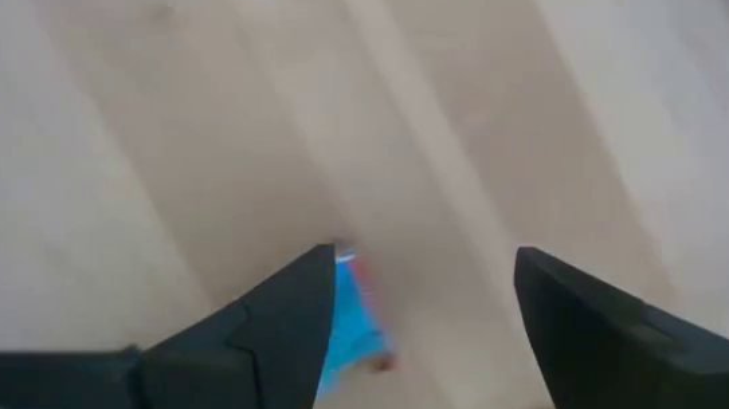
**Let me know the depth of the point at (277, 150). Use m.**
0.133

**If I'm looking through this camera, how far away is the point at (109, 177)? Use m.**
0.127

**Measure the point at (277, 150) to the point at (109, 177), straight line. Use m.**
0.048

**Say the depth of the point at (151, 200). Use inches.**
5.1

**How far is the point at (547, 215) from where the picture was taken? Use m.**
0.143

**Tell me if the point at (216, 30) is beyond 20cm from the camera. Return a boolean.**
false

